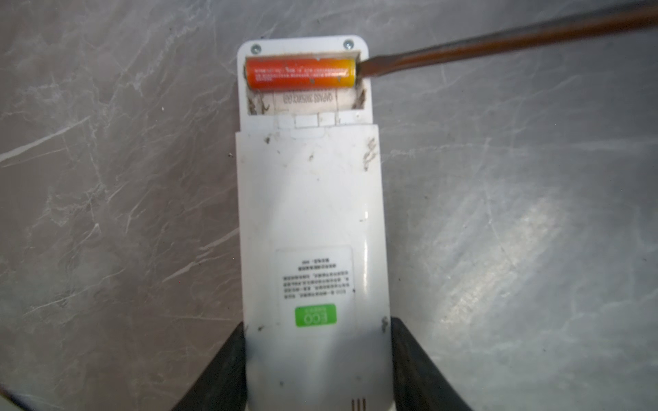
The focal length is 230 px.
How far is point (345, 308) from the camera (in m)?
0.083
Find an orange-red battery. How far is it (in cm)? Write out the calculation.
Pixel: (272, 73)
Opposite edges: (245, 74), (355, 74)
Size in pixels = 355 - 245 = 110 px
Actual size ≈ 4.3 cm
Depth = focal length × actual size / size in pixels = 230 × 4.3 / 110 = 9.0 cm
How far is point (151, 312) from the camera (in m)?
0.162
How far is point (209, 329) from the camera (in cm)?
14.8
